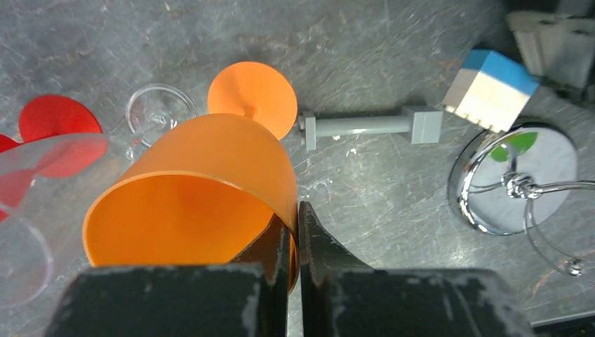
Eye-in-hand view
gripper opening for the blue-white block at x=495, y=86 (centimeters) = 7
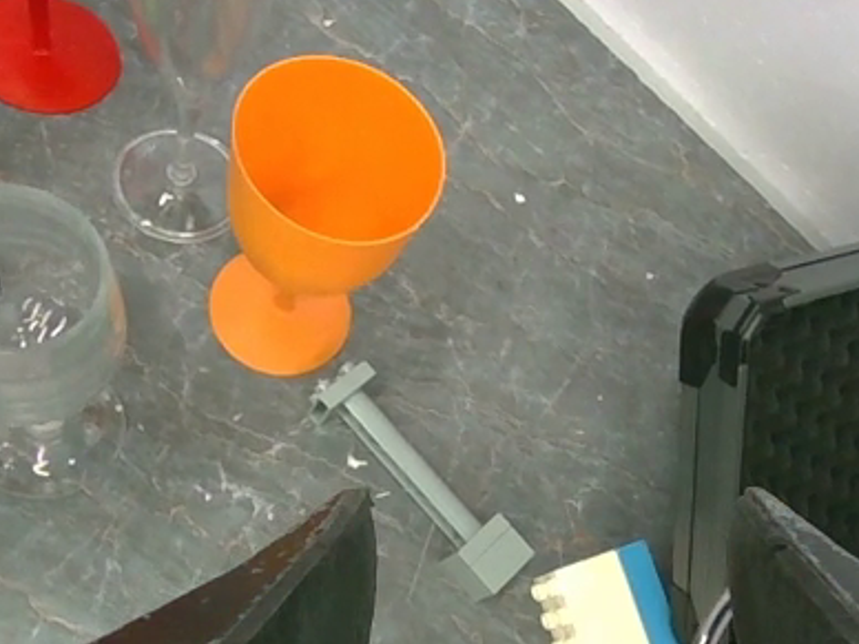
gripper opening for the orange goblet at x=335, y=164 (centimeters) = 8
